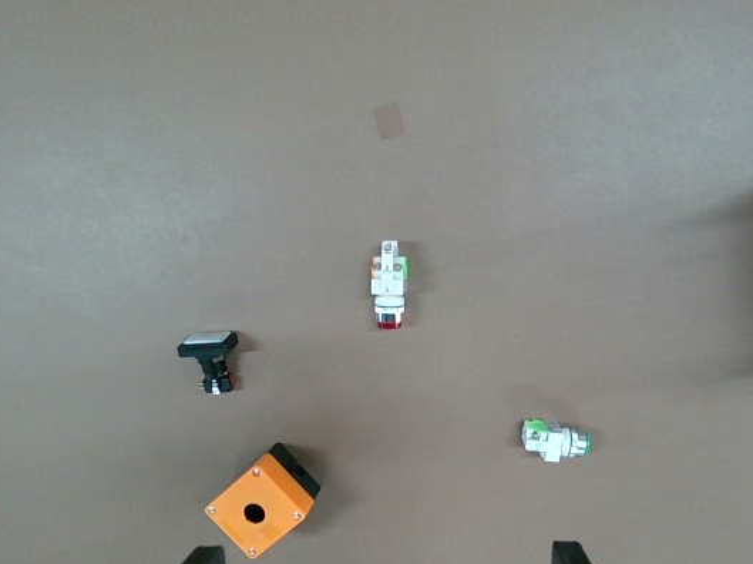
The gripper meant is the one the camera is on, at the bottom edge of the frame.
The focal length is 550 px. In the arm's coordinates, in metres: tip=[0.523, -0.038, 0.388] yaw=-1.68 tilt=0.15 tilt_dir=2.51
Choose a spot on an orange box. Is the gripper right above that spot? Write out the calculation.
Orange box: at (272, 497)
Where the gripper would land: (447, 322)
Error right in the picture ≈ -0.170 m
Error up in the picture ≈ -0.159 m
Picture right, in the arm's axes = (cos(yaw), sin(yaw)) = (cos(-1.68), sin(-1.68)) = (-0.109, -0.994)
Picture up, in the arm's axes = (-sin(yaw), cos(yaw)) = (0.994, -0.109)
Move = error right × picture right + error up × picture up = -0.170 × (-0.109, -0.994) + (-0.159) × (0.994, -0.109) = (-0.140, 0.186) m
Goal = tip + move = (0.523, -0.038) + (-0.140, 0.186) = (0.383, 0.148) m
Distance to move = √((-0.140)² + 0.186²) = 0.233 m
Lined up (within 0.02 m)? 0.233 ≥ 0.02, so no
